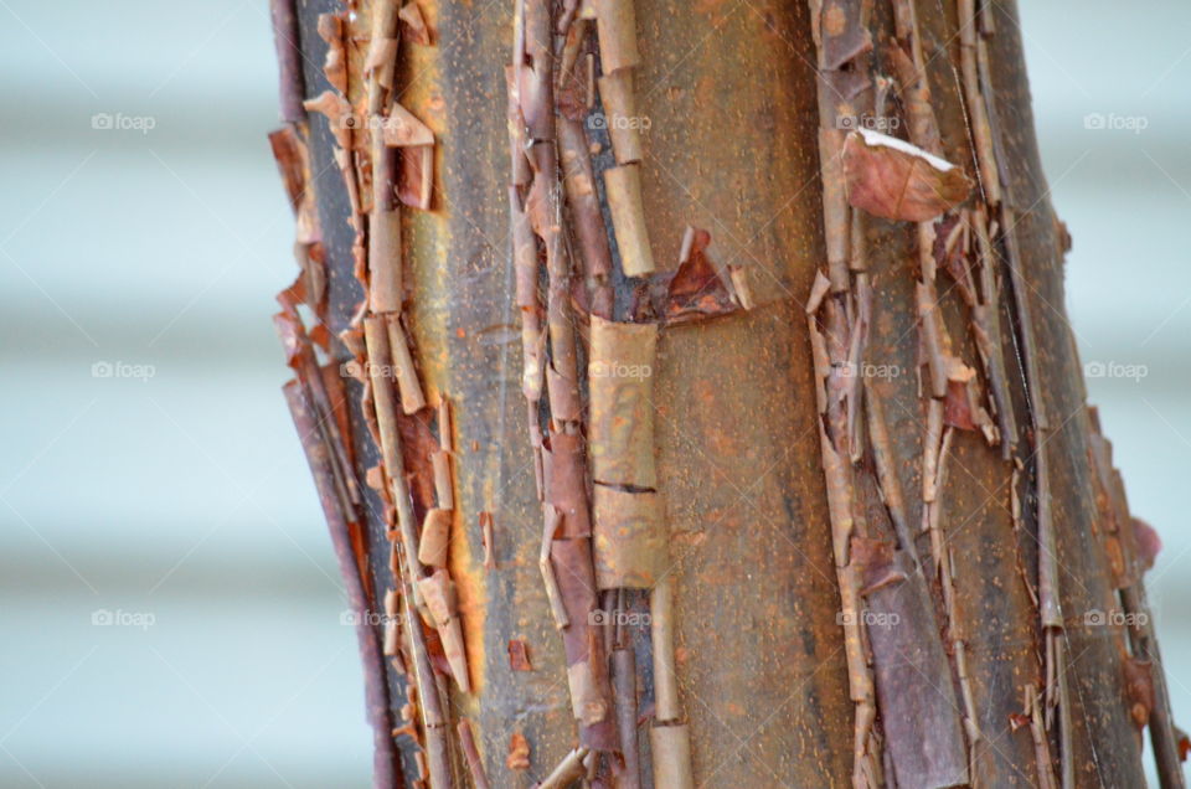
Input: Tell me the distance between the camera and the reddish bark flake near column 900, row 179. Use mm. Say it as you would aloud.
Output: Three hundred one millimetres
